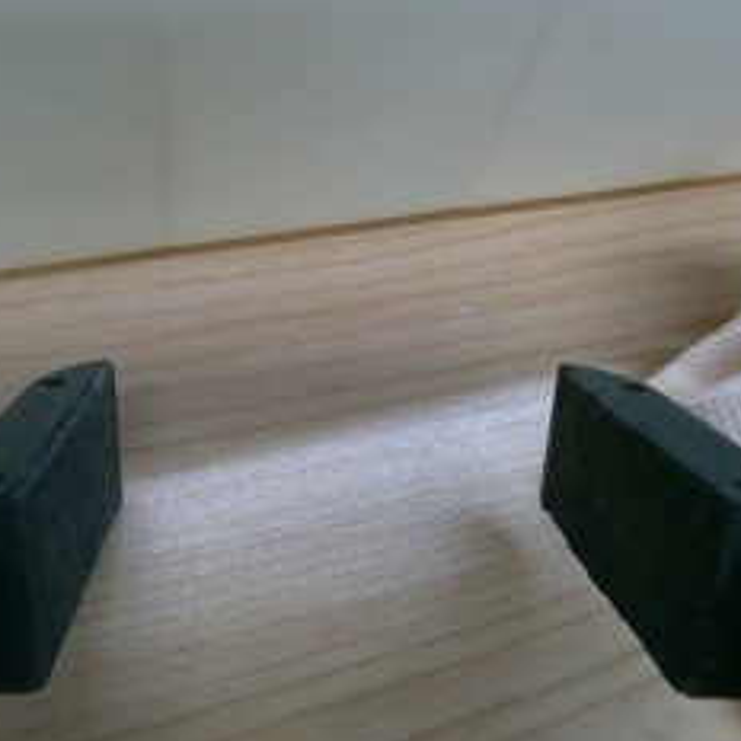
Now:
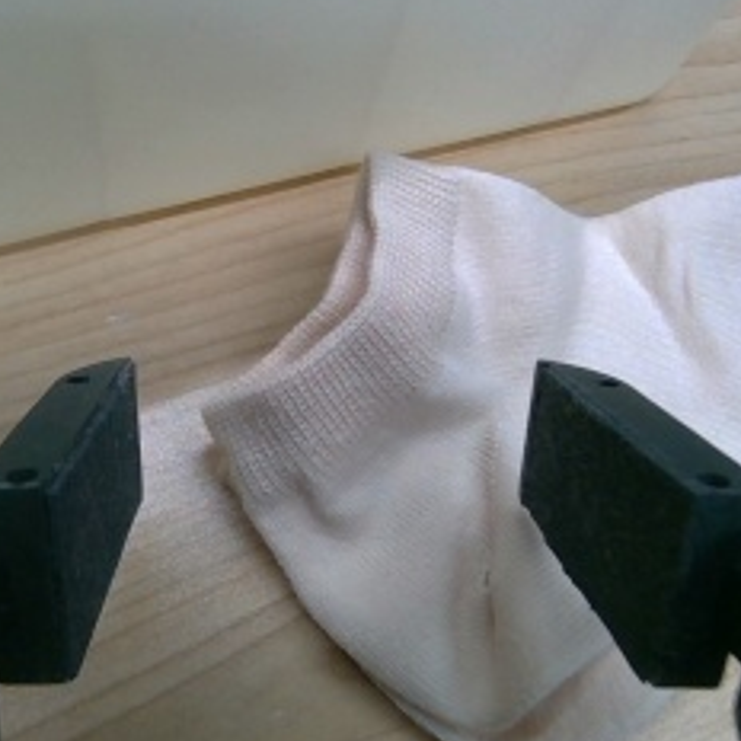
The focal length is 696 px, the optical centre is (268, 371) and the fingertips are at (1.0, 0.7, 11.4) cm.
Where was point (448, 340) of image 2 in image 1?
out of view
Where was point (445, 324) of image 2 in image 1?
out of view
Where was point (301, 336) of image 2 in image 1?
[716, 351]
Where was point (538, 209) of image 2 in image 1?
out of view
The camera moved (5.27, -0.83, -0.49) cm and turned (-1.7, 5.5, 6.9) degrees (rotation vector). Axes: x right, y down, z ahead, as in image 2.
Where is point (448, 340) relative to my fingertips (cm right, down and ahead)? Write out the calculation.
In image 1: out of view, so can't triangulate
Depth by eye ≈ 11.9 cm
Right of the camera = (x - centre x) × depth / focal length = (448 - 268) × 11.9 / 696 = 3.1 cm
Down from the camera = (y - centre y) × depth / focal length = (340 - 371) × 11.9 / 696 = -0.5 cm
Offset = (right, down, depth) - fingertips = (3.1, -0.5, 11.9) - (1.0, 0.7, 11.4) = (2.1, -1.2, 0.5) cm
Would the fingertips close on that exact spot? maybe
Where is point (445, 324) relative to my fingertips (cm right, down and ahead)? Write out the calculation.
In image 1: out of view, so can't triangulate
Depth by eye ≈ 11.9 cm
Right of the camera = (x - centre x) × depth / focal length = (445 - 268) × 11.9 / 696 = 3.0 cm
Down from the camera = (y - centre y) × depth / focal length = (324 - 371) × 11.9 / 696 = -0.8 cm
Offset = (right, down, depth) - fingertips = (3.0, -0.8, 11.9) - (1.0, 0.7, 11.4) = (2.0, -1.5, 0.5) cm
Would the fingertips close on that exact spot? maybe
